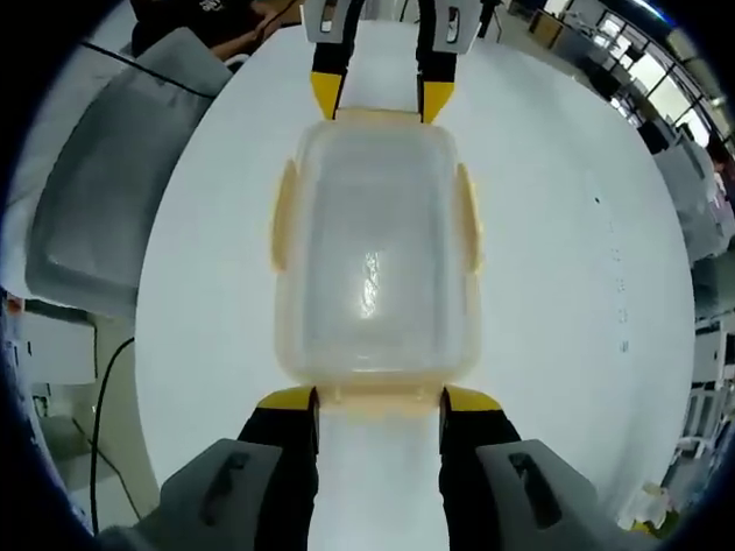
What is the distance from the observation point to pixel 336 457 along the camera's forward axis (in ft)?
0.538

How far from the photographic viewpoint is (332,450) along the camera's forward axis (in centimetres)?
16.6

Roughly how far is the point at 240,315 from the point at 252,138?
20.6 centimetres

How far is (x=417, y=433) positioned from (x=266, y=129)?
35.3cm

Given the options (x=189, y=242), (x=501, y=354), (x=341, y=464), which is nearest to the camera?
(x=341, y=464)

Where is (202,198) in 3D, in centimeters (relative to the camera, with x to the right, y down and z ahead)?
(-18.4, -8.6, 21.9)

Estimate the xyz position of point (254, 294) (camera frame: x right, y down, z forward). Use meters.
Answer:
(-0.097, 0.016, 0.196)

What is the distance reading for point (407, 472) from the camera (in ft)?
0.525

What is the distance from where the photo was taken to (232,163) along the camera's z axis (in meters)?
0.229

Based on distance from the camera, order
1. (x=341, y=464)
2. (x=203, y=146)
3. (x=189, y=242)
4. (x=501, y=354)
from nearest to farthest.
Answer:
(x=341, y=464)
(x=501, y=354)
(x=189, y=242)
(x=203, y=146)

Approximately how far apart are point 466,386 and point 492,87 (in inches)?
16.75

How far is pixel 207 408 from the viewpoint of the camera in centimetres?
17.0

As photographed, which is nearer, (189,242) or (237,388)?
(237,388)

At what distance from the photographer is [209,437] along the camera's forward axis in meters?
0.162

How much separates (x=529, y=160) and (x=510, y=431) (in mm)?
305

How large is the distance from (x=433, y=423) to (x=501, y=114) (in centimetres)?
38.4

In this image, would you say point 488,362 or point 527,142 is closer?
point 488,362

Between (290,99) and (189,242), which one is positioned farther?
(290,99)

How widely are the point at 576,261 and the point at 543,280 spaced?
65 mm

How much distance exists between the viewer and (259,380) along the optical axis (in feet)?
0.587

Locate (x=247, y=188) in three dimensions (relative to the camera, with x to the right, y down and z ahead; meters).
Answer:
(-0.123, -0.090, 0.221)

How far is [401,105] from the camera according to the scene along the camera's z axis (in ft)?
0.814

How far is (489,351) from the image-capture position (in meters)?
0.185
